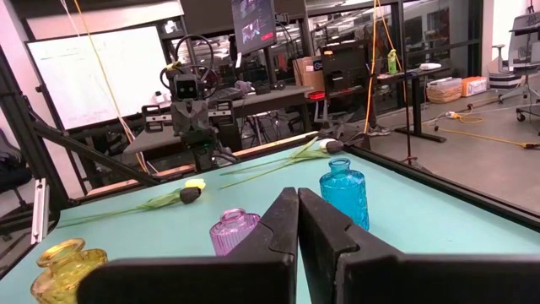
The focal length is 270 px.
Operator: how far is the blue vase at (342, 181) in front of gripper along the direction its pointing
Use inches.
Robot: Looks like 9.4 inches.
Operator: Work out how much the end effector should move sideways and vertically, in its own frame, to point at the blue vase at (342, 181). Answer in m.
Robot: Move the gripper 0.080 meters to the right and 0.114 meters down.
